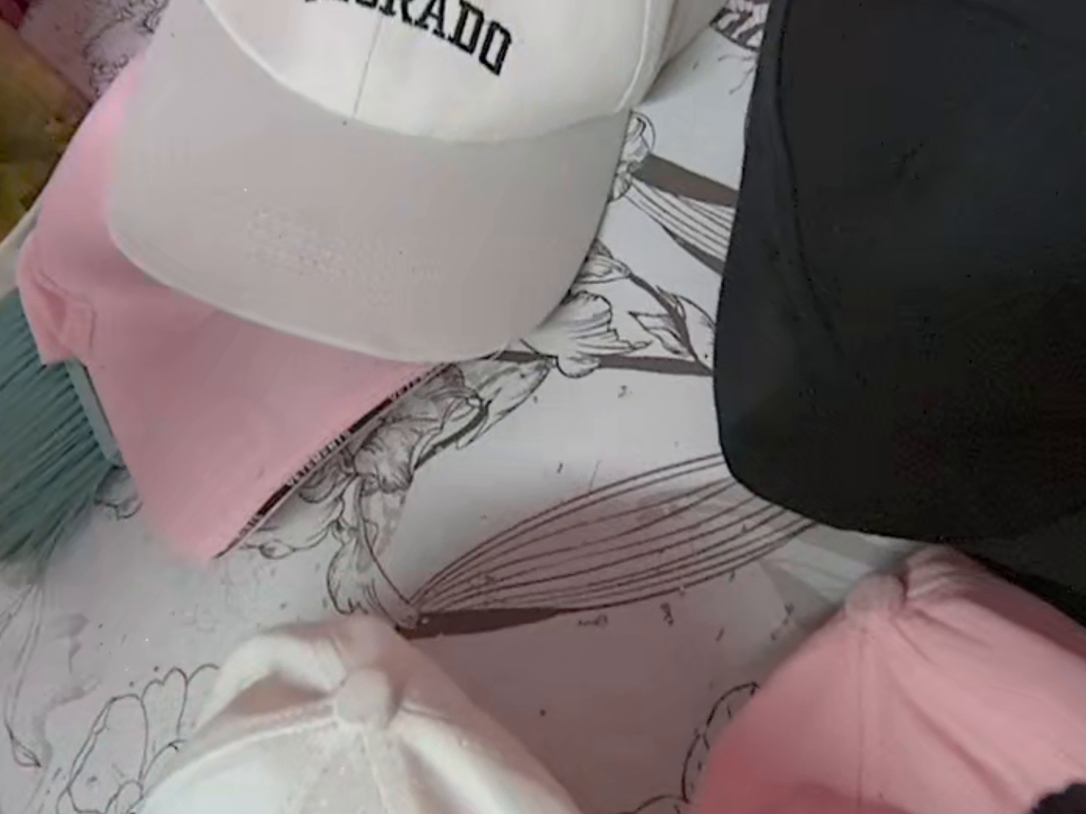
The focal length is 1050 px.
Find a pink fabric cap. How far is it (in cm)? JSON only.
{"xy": [225, 399], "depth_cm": 36.6}
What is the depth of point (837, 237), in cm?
23.2
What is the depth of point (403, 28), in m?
0.355
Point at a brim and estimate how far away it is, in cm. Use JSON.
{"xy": [381, 244], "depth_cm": 34.8}
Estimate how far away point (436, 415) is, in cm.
37.6
